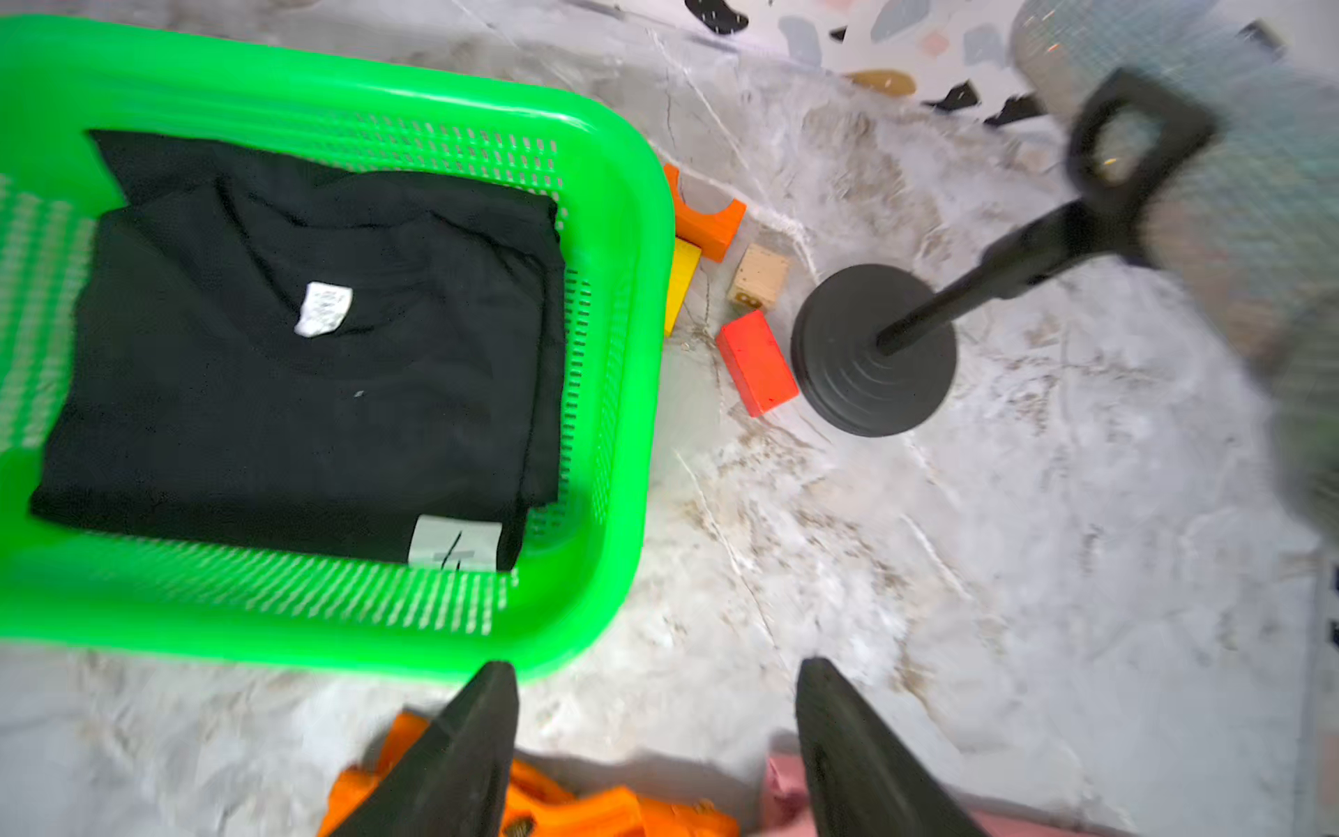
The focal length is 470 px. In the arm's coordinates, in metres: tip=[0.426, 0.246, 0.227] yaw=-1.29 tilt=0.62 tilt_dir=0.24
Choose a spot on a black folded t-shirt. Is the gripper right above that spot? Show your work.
Black folded t-shirt: pixel (303, 376)
Where the gripper would land: (652, 551)
Error right in the image ~ -0.209 m
Error up in the image ~ 0.098 m
Image right, in the arm's axes = (cos(yaw), sin(yaw)) = (cos(-1.29), sin(-1.29)) = (0.277, -0.961)
Image up, in the arm's axes = (-sin(yaw), cos(yaw)) = (0.961, 0.277)
Move = error right * image right + error up * image up = -0.209 * (0.277, -0.961) + 0.098 * (0.961, 0.277) = (0.036, 0.228) m
New position = tip + move = (0.426, 0.246) + (0.036, 0.228) = (0.462, 0.474) m
Distance to move = sqrt(0.036**2 + 0.228**2) = 0.231 m
Lined up (within 0.02 m)? 0.231 >= 0.02, so no
